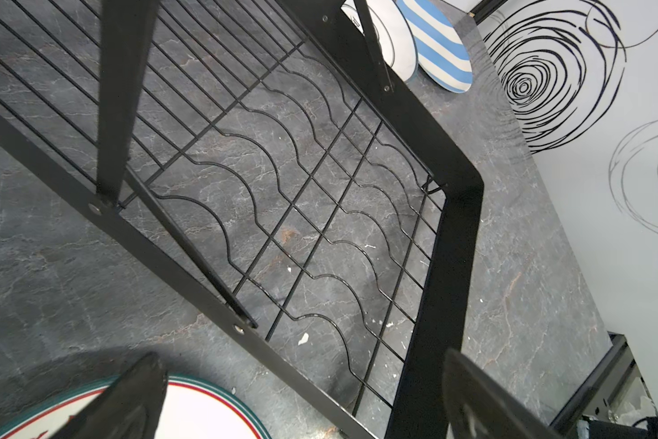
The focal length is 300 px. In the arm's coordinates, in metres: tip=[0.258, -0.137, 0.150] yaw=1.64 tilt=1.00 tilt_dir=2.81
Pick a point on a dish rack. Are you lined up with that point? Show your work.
Dish rack: at (193, 96)
Spot straight below the gripper: (196, 348)
Error right in the image: about -0.033 m
Error up in the image: about 0.180 m
Image right, in the arm's axes = (cos(yaw), sin(yaw)) = (cos(1.64), sin(1.64)) = (-0.069, 0.998)
Image up, in the arm's axes = (-sin(yaw), cos(yaw)) = (-0.998, -0.069)
Move = error right * image right + error up * image up = -0.033 * (-0.069, 0.998) + 0.180 * (-0.998, -0.069) = (-0.177, -0.045) m
Goal = tip + move = (0.258, -0.137) + (-0.177, -0.045) = (0.081, -0.182) m
Length of the move = sqrt((-0.177)^2 + (-0.045)^2) = 0.183 m
Lined up (within 0.02 m)? 0.183 >= 0.02, so no
